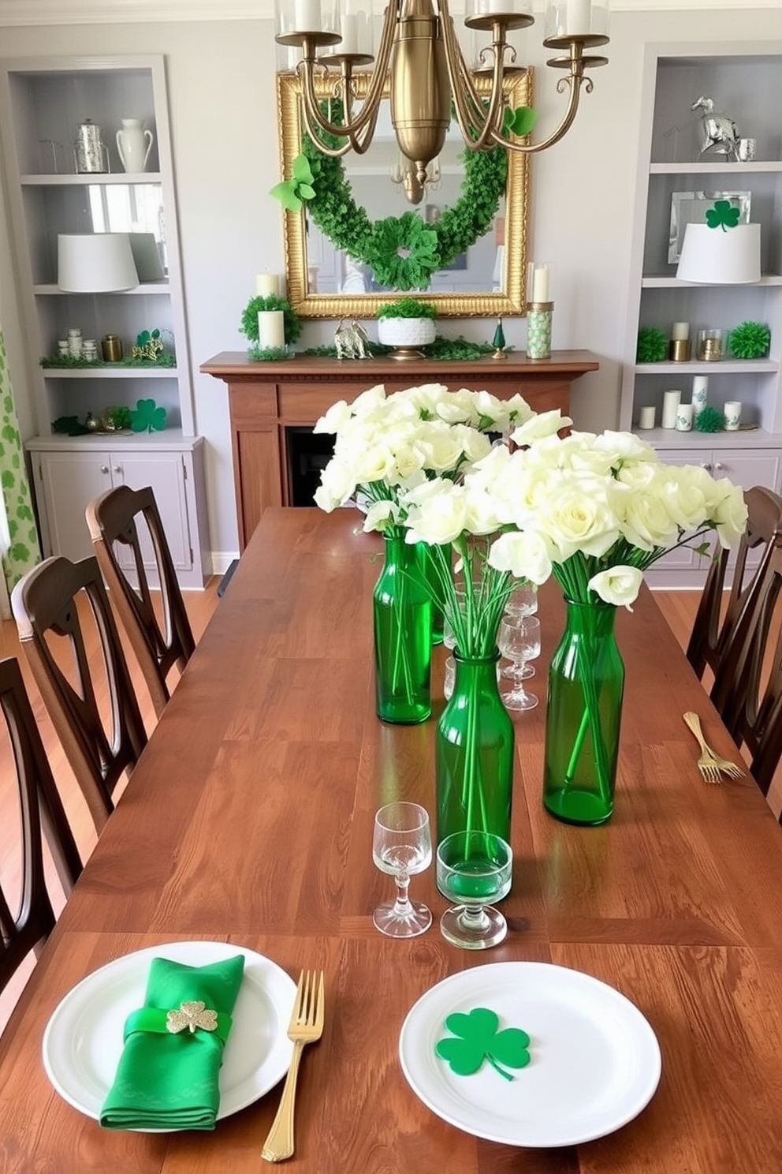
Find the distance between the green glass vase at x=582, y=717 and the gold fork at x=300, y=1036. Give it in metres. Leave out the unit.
0.5
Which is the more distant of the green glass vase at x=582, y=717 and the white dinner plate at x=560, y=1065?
green glass vase
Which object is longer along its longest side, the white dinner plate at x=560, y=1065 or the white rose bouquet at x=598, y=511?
white rose bouquet
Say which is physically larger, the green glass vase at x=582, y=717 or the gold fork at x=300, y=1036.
green glass vase
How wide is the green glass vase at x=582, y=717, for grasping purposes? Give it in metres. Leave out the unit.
0.1
